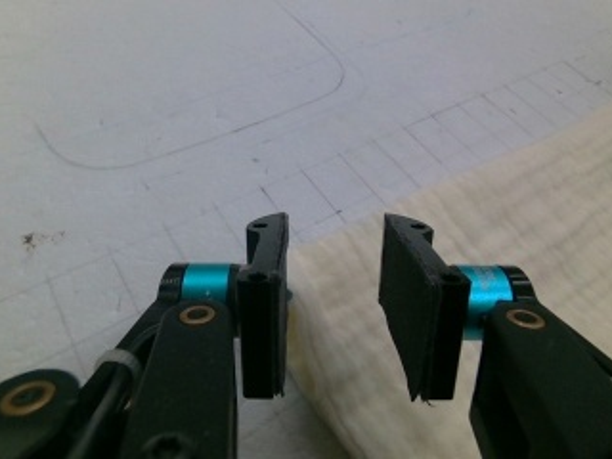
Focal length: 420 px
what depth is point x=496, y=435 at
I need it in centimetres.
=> about 6.7 cm
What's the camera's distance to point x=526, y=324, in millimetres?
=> about 68 mm
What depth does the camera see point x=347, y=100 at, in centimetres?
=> about 20.0 cm
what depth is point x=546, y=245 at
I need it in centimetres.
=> about 16.9 cm
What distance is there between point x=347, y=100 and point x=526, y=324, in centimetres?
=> about 15.3 cm
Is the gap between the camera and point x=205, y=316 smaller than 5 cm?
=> nope
